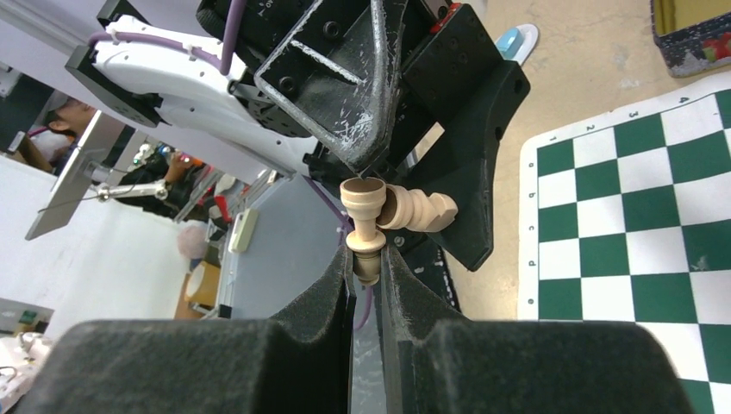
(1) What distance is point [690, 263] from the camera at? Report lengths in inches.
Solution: Around 11 inches.
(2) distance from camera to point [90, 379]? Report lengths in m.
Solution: Roughly 0.03 meters.
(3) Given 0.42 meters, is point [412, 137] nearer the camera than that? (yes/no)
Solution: Yes
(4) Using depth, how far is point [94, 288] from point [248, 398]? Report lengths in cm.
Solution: Close to 296 centimeters.
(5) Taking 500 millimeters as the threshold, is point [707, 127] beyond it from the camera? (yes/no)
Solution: No
